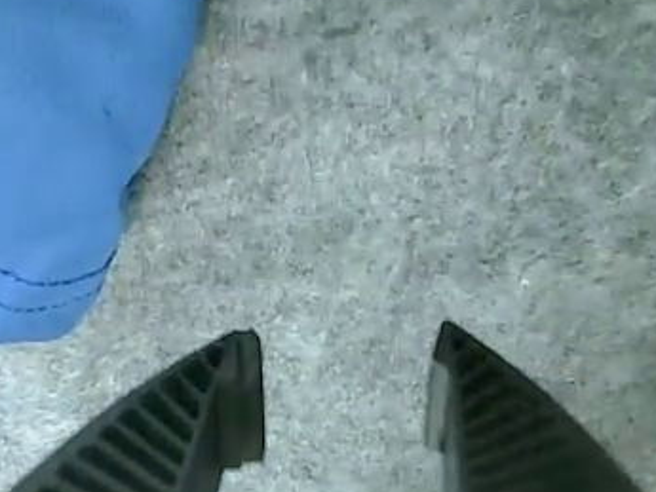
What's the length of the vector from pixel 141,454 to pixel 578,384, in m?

Roughly 0.144 metres

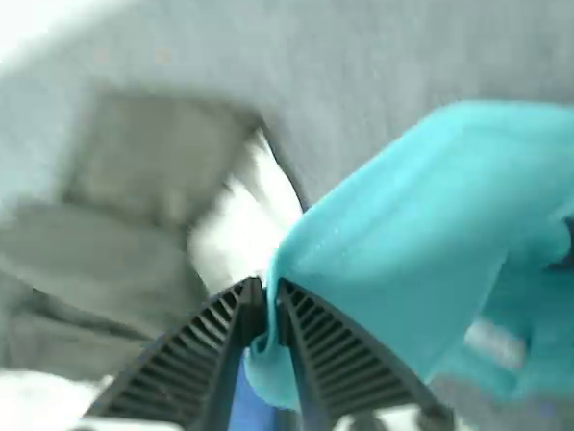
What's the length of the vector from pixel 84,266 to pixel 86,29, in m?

Roughly 0.275 metres

